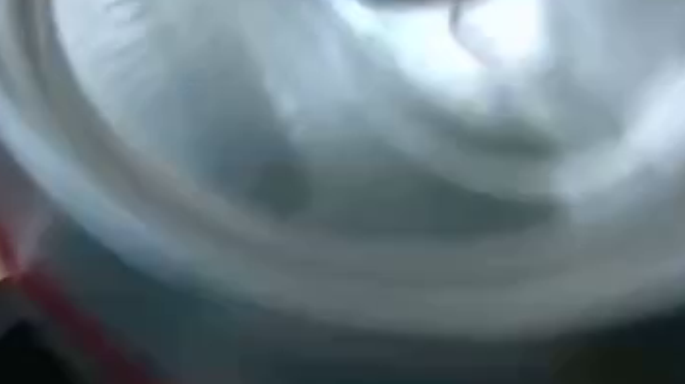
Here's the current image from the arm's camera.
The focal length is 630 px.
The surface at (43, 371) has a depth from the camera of 3 inches.
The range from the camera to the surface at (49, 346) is 3 inches.
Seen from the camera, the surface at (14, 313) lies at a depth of 3 inches.
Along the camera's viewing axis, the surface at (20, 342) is 3 inches out.
